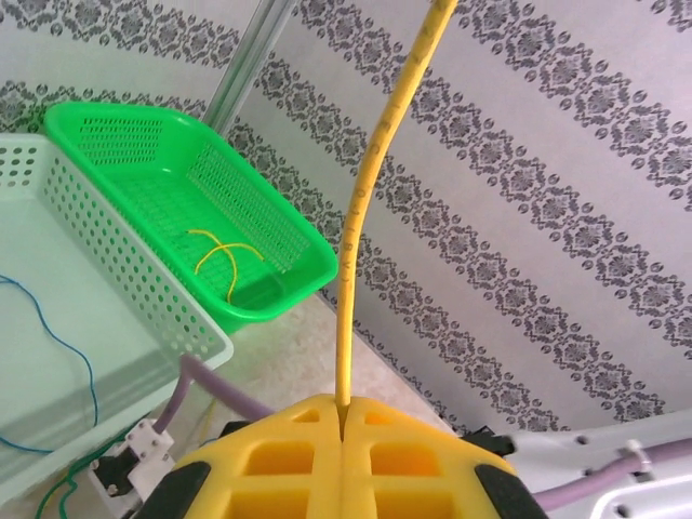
> I need to know: is the point at (178, 200) over 30 cm from the camera?
(a) Yes
(b) No
a
> I need to know: is the point at (629, 337) over 100 cm from the camera?
(a) Yes
(b) No
b
> I need to know: is the point at (98, 100) over 100 cm from the camera?
(a) No
(b) Yes
a
> I need to know: is the point at (285, 182) over 100 cm from the camera?
(a) Yes
(b) No
b
> I need to know: is the point at (664, 37) over 20 cm from the camera?
(a) Yes
(b) No
a
> I need to know: is the point at (380, 222) over 50 cm from the camera?
(a) No
(b) Yes
b
